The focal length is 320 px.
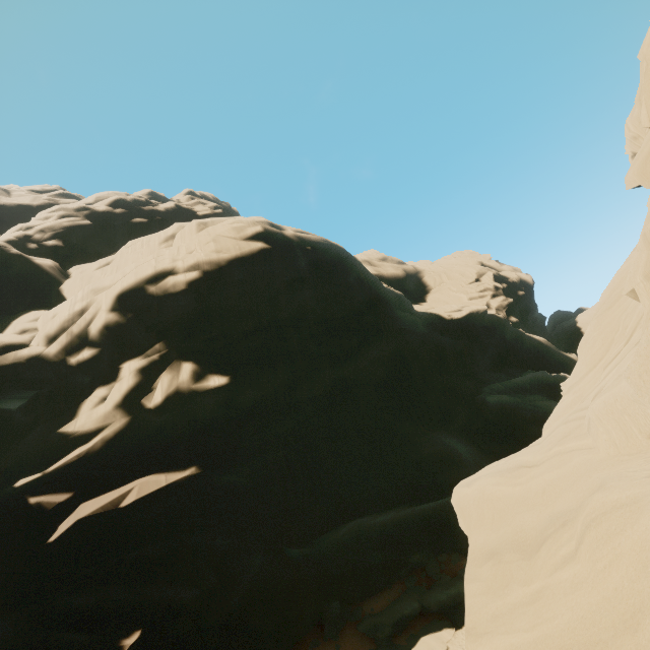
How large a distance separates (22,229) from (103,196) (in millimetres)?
12553

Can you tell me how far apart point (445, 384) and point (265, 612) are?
27.1 meters

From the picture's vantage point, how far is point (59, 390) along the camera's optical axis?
24125 millimetres

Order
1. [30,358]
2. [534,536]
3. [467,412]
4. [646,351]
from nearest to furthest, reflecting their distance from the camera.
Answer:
[646,351] → [534,536] → [30,358] → [467,412]

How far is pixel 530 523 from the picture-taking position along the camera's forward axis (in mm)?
6996

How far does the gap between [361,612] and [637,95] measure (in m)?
29.4

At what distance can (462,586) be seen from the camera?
819 inches

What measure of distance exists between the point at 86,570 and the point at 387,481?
18.8 metres

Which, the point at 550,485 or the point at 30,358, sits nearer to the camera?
the point at 550,485

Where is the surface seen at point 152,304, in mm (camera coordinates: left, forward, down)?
(13639, 25750, -1650)

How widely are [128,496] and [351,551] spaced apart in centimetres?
1569

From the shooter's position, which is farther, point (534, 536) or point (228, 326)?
point (228, 326)

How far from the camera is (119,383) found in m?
23.2

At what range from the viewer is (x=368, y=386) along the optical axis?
107ft

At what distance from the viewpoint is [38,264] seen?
35281 millimetres

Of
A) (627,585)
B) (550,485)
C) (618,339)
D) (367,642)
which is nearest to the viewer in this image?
(627,585)

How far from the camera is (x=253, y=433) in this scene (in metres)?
23.4

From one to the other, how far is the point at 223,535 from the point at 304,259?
25.9 meters

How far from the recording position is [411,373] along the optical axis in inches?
1411

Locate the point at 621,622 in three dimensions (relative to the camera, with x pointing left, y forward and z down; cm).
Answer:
(-302, 331, 303)

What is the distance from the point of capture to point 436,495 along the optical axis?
24078 millimetres

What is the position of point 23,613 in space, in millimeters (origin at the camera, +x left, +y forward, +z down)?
(13768, 14859, 13211)
